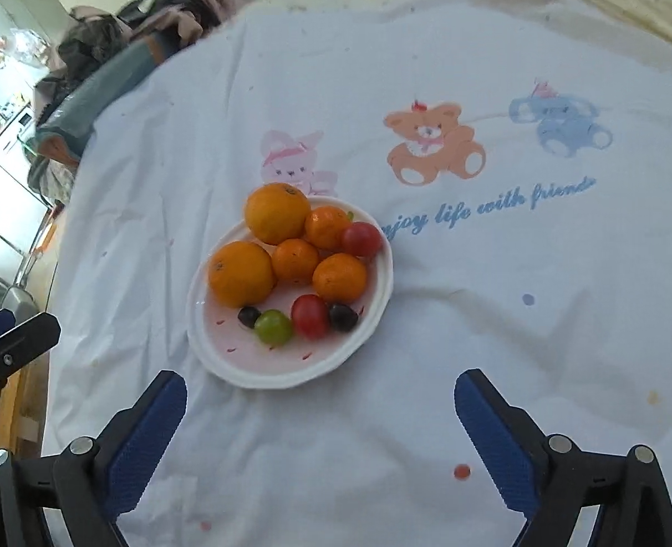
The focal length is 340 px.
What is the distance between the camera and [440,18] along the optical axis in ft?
1.628

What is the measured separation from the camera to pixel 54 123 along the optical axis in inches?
14.73

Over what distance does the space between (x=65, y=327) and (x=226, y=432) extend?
0.301m

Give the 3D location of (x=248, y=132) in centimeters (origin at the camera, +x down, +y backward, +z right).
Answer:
(-20.1, -44.7, -12.2)

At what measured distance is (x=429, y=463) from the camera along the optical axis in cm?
19.4

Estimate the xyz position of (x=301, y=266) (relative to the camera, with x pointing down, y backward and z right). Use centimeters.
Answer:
(-0.6, -29.4, -3.0)

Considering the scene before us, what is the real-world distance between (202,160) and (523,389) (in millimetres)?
469

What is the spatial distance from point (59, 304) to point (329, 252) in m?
0.419

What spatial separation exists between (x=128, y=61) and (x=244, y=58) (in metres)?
0.292

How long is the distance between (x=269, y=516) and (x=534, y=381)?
21.4cm

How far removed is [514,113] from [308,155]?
252 millimetres

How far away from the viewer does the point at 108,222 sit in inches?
16.93

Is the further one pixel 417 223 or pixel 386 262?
pixel 417 223

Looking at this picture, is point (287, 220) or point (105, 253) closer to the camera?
point (287, 220)

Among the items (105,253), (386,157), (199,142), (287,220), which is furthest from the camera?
(199,142)

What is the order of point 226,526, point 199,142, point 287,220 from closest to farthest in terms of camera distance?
1. point 226,526
2. point 287,220
3. point 199,142

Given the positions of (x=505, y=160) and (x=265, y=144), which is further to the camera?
(x=265, y=144)

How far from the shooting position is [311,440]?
0.233 meters

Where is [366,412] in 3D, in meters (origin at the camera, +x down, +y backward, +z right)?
(0.099, -0.230, 0.023)

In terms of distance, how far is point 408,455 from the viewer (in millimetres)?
202

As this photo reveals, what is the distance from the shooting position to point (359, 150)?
0.369 m

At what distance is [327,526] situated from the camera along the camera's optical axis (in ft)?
0.623

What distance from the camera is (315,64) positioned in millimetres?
499
